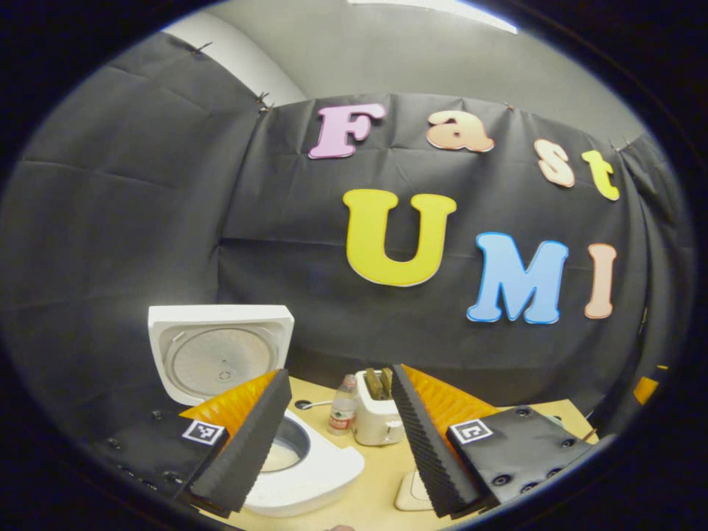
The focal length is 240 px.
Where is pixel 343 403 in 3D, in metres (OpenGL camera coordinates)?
(-0.023, -0.412, -0.524)

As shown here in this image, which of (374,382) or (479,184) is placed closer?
(374,382)

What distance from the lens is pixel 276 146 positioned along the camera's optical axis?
33.98 inches

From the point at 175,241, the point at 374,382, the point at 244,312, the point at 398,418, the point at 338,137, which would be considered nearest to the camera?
the point at 244,312

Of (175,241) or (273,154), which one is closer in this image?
(175,241)

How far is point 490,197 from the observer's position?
681mm

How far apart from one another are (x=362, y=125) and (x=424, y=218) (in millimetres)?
507

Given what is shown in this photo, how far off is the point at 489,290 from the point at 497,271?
2.99 inches

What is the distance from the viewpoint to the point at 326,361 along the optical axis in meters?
0.787

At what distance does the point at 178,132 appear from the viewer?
0.561m

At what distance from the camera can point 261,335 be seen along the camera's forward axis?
1.326ft

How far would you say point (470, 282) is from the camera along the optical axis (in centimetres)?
69.6

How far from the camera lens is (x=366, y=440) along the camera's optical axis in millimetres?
471

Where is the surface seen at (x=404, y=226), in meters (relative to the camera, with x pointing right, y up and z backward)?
(0.165, 0.143, -0.744)

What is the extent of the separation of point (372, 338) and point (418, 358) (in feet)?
0.587

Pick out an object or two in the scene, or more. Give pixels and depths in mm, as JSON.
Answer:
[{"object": "dull metal inner lid", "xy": [216, 359], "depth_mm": 347}]

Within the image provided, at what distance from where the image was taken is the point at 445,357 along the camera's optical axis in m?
0.703

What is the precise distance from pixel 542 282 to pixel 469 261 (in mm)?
305
